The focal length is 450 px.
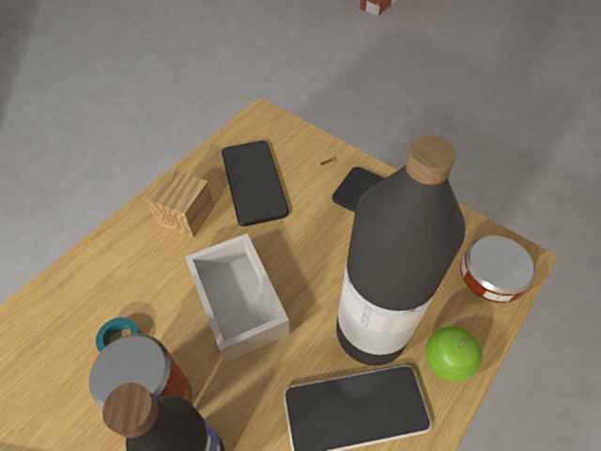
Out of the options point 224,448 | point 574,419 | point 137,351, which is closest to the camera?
point 137,351

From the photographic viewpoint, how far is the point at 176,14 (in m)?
2.297

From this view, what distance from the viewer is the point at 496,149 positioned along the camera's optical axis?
1760mm

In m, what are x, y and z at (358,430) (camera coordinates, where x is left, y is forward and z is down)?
(-0.061, 0.481, 0.218)

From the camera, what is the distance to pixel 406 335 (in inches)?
18.25

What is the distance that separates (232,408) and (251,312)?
0.114m

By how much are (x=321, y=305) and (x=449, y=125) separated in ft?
4.863

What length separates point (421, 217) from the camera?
1.041 feet

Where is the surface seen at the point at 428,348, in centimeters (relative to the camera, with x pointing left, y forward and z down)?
(-14.3, 50.3, 13.6)

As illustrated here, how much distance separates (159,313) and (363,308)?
279 millimetres

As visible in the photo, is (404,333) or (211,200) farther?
(211,200)

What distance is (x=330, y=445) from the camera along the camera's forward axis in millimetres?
473

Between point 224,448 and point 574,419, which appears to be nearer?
point 224,448

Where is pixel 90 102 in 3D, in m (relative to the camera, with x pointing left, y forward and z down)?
(0.890, 1.918, -0.520)

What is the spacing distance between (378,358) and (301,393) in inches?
3.71

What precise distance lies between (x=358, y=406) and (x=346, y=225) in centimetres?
24.7

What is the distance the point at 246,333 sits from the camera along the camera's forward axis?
506 millimetres

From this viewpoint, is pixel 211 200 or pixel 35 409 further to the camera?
pixel 211 200

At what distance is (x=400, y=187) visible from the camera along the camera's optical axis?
1.043 ft

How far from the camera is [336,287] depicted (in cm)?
58.6

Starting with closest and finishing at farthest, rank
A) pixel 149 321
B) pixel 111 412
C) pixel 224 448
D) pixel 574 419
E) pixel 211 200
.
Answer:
pixel 111 412, pixel 224 448, pixel 149 321, pixel 211 200, pixel 574 419

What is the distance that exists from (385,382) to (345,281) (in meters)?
0.149

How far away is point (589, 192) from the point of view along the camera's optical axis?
1.641 meters
